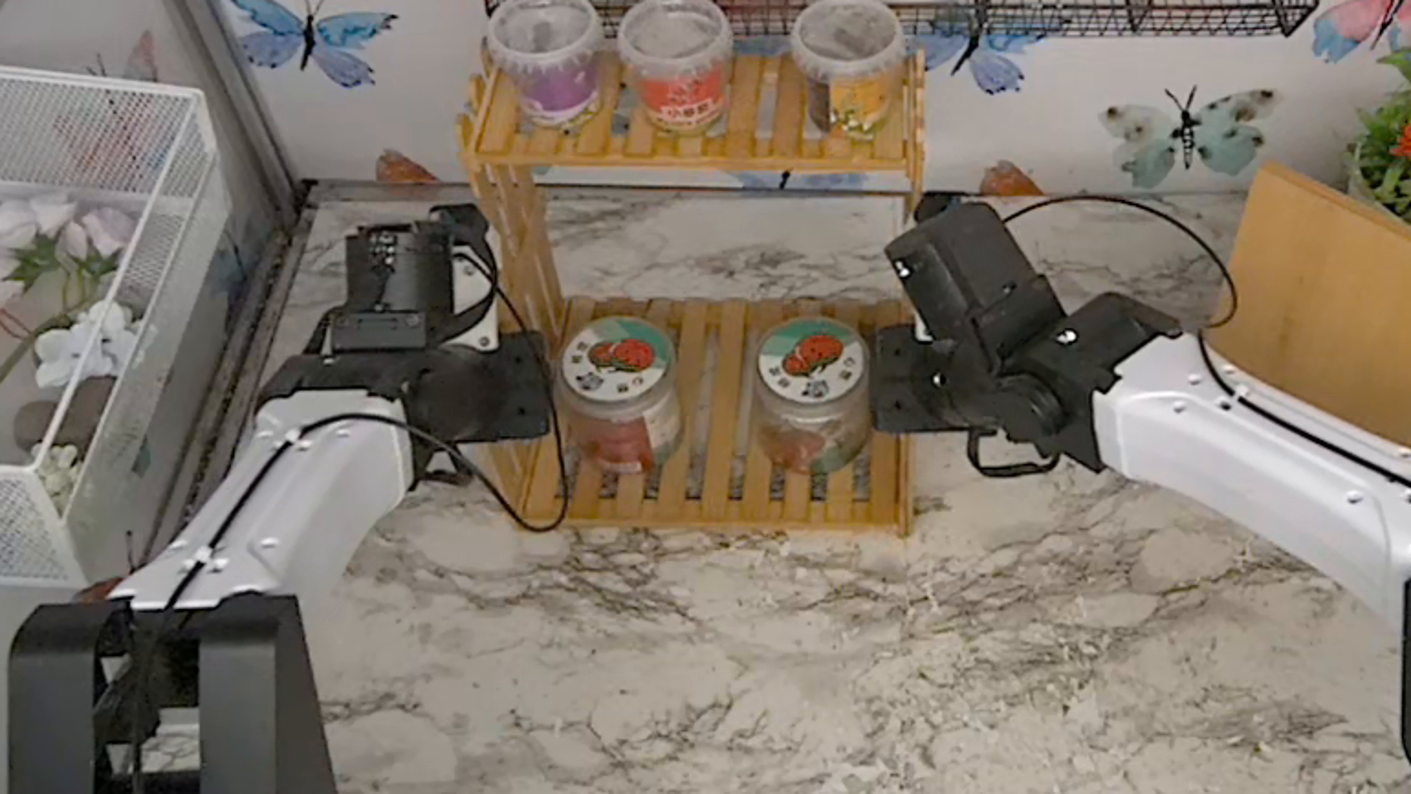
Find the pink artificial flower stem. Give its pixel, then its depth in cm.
(28, 257), 75.6 cm
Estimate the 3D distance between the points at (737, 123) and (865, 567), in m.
0.33
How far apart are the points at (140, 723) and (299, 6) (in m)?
0.76
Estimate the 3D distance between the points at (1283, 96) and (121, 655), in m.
0.97
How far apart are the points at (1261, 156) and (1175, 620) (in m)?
0.45
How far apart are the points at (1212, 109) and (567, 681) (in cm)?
70.0
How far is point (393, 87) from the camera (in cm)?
117.7
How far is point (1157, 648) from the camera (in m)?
0.96
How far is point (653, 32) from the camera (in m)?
0.86
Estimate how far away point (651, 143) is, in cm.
87.9
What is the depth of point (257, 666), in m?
0.47
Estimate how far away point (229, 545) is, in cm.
53.0
